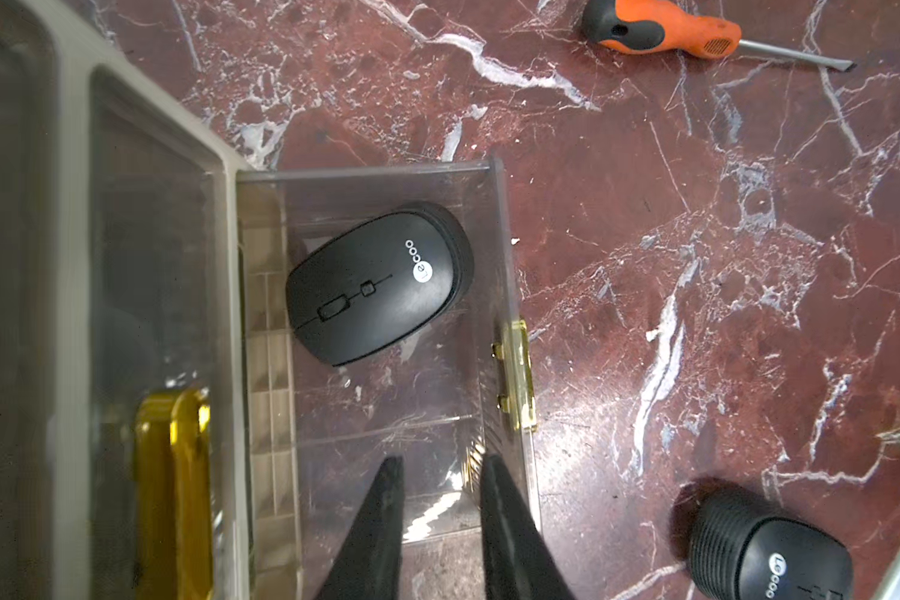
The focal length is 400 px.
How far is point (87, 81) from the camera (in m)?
0.09
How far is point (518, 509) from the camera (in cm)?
7.5
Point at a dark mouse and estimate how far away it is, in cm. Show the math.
Pixel: (387, 276)
Endpoints: (292, 327), (466, 237)
Span in the image = sqrt((466 - 292)^2 + (327 - 237)^2) = 196 px
Real span ≈ 9.7 cm
Distance = focal length * real span / span in the image = 400 * 9.7 / 196 = 19.8 cm
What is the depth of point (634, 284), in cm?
25.3
